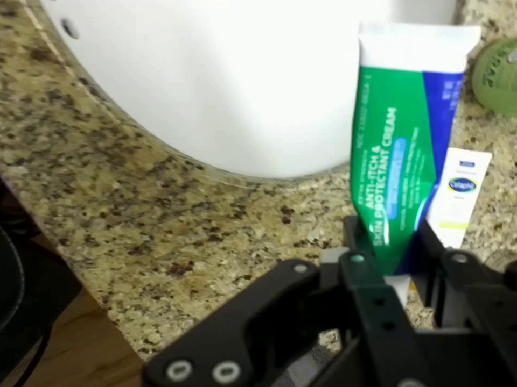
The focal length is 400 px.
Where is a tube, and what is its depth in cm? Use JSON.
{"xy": [413, 54], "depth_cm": 12.5}
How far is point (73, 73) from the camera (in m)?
0.304
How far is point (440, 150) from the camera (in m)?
0.137
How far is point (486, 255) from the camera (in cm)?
45.4
